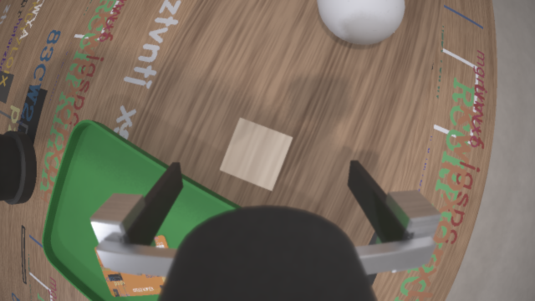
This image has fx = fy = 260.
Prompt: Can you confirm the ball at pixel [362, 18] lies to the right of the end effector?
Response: Yes.

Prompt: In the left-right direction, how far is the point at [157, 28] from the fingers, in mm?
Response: 103 mm left.

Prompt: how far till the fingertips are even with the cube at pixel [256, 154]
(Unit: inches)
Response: 0.8 in.

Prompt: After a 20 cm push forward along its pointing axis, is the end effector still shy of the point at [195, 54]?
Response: No.

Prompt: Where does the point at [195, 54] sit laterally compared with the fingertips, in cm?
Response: 6.1 cm left.

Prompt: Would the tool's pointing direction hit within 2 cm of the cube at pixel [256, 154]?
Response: Yes.

